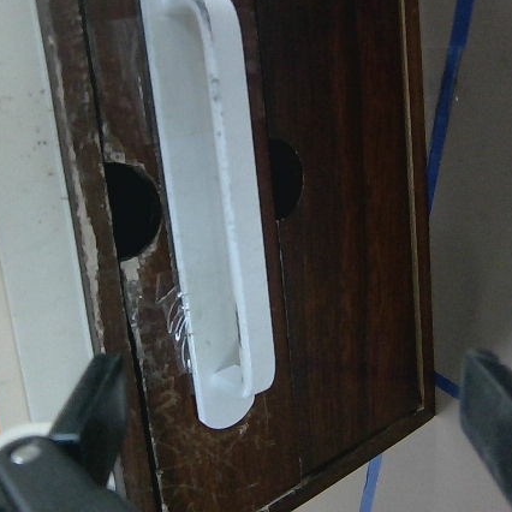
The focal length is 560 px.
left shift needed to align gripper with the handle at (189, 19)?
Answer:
yes
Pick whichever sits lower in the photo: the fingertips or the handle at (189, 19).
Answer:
the fingertips
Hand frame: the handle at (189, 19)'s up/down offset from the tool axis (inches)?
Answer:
up: 4.0 in
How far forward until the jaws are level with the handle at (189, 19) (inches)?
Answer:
3.0 in
